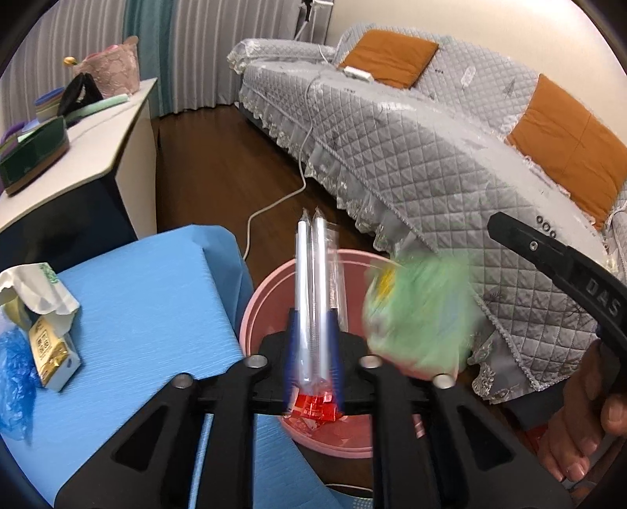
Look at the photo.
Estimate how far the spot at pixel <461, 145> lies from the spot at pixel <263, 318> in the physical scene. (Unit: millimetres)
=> From the spot at pixel <263, 318> to the spot at pixel <461, 145> it is 461 millimetres.
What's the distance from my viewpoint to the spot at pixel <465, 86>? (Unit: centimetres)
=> The spot at pixel <465, 86> lies at roughly 73.7 centimetres from the camera.
